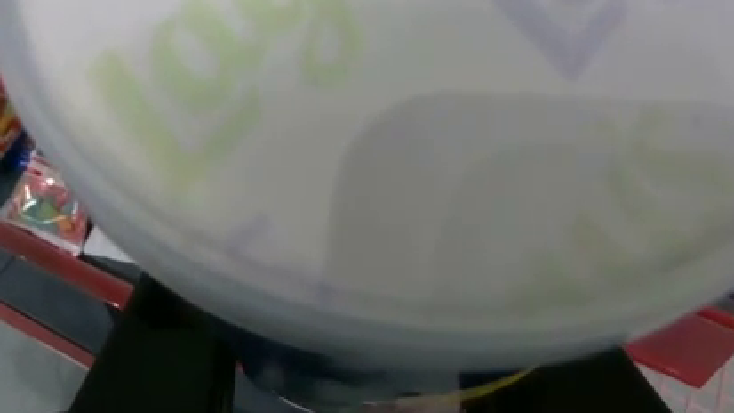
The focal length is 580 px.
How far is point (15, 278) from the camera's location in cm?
104.2

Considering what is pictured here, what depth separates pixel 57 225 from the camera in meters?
0.668

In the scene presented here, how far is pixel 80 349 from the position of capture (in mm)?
1011

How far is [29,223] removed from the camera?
26.43 inches

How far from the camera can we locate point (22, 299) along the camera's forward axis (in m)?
1.026
